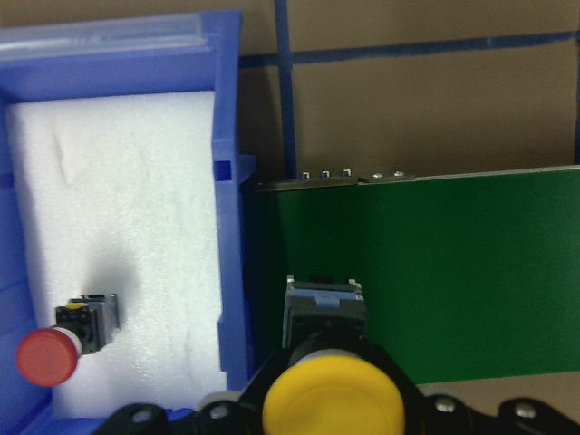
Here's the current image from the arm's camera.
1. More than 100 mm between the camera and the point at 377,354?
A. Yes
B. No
A. Yes
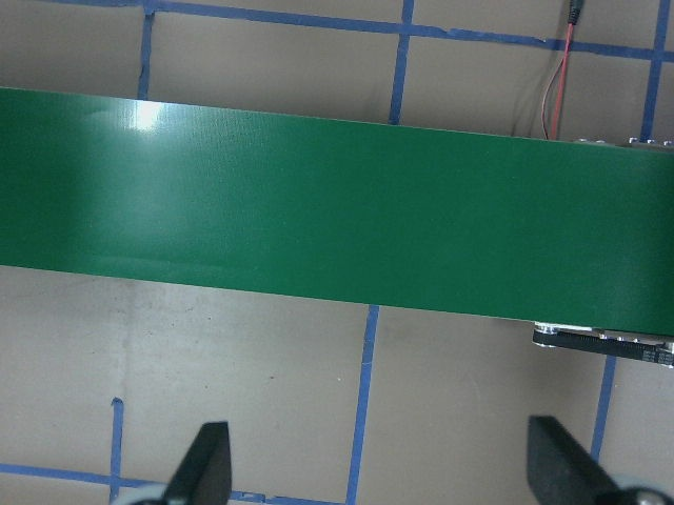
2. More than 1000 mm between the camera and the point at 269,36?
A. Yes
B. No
B. No
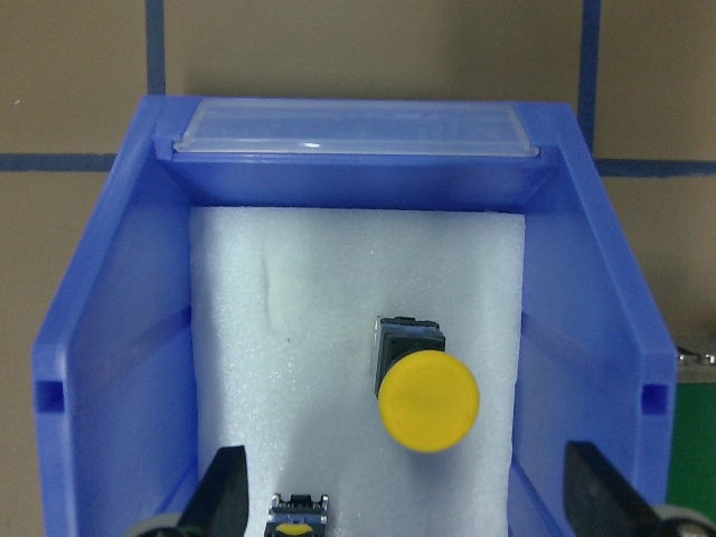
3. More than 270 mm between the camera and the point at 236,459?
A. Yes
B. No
B. No
